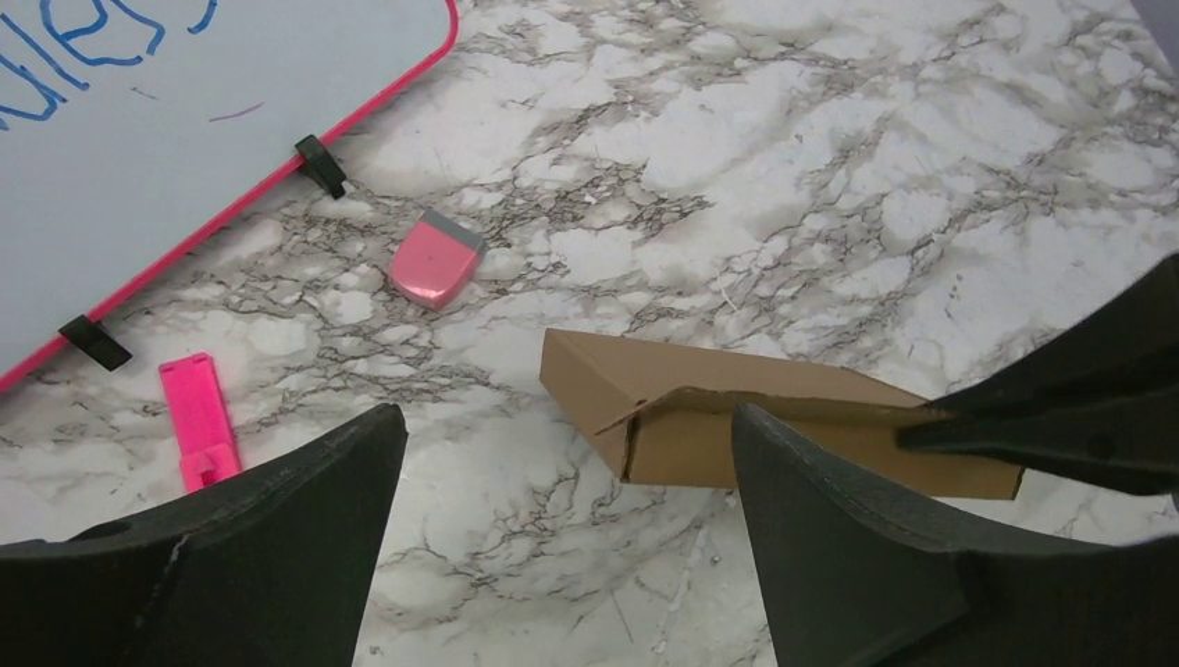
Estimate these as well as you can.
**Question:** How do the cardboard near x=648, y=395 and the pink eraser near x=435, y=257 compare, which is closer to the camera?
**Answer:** cardboard

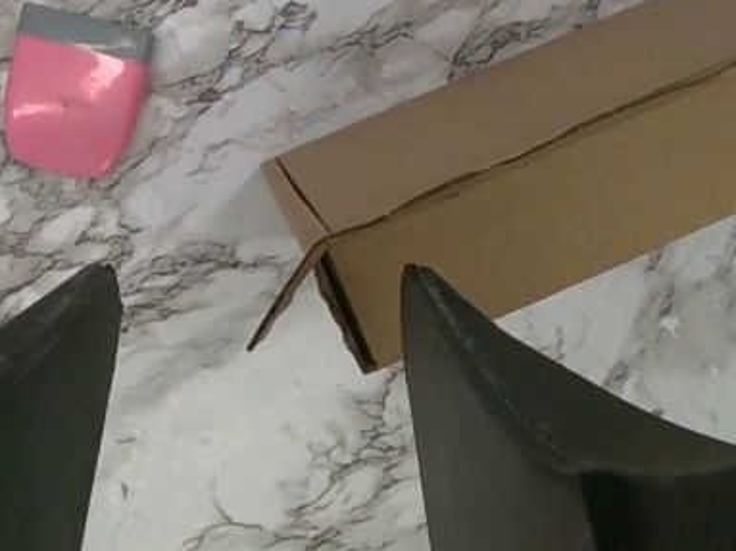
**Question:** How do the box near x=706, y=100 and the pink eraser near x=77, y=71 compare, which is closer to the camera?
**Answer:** box

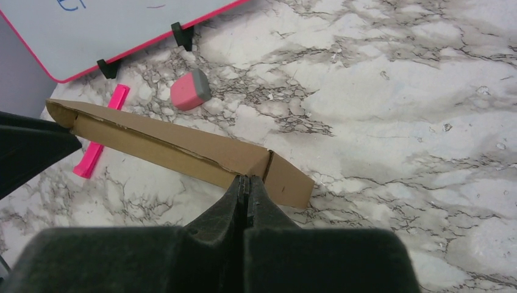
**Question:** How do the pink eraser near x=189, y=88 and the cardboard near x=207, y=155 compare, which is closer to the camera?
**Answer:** cardboard

